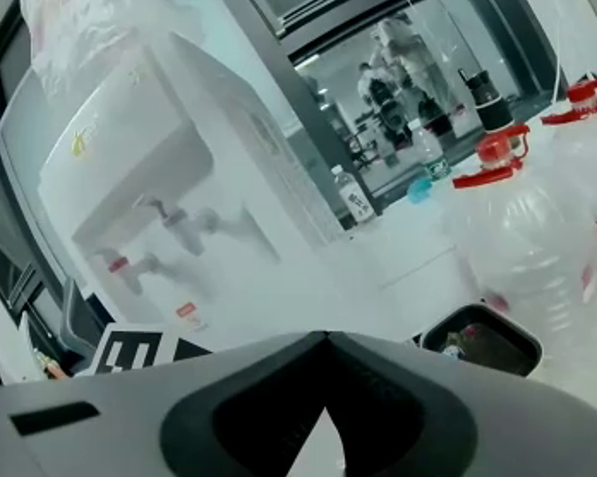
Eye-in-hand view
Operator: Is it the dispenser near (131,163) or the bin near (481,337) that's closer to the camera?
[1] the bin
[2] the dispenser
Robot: [2]
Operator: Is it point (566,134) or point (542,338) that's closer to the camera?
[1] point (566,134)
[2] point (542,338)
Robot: [1]
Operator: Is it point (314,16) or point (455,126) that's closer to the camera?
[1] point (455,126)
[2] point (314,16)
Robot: [2]
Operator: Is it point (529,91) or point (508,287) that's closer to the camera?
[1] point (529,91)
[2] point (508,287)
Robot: [2]
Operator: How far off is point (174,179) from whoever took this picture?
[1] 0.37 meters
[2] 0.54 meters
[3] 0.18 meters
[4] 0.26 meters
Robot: [4]
